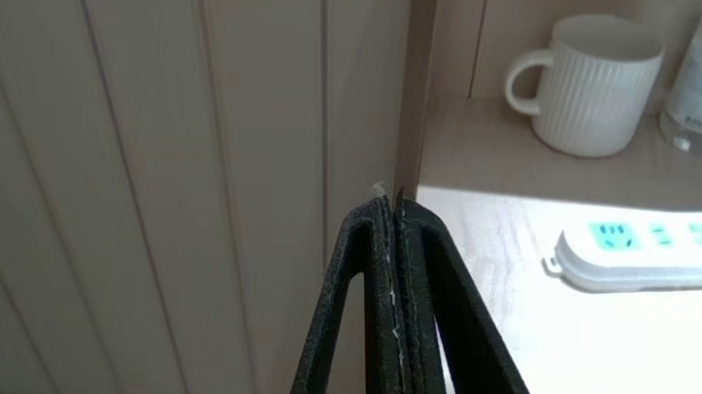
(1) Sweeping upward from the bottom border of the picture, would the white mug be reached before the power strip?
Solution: no
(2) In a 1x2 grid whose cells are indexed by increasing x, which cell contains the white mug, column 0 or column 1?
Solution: column 1
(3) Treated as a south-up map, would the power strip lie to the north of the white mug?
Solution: yes
